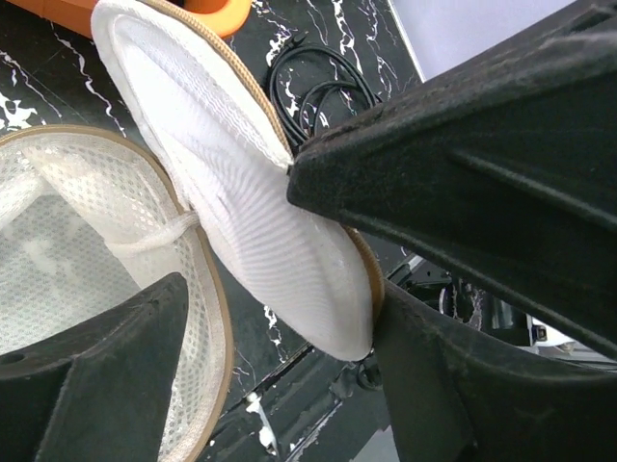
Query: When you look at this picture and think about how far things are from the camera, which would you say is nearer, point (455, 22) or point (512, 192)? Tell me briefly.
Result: In the depth comparison of point (455, 22) and point (512, 192), the closer one is point (512, 192).
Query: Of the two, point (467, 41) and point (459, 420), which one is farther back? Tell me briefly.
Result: Of point (467, 41) and point (459, 420), the more remote from the camera is point (467, 41).
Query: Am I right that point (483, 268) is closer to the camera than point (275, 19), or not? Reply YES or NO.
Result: YES
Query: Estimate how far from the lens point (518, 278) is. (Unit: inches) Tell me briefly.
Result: From the lens, point (518, 278) is about 3.5 inches away.
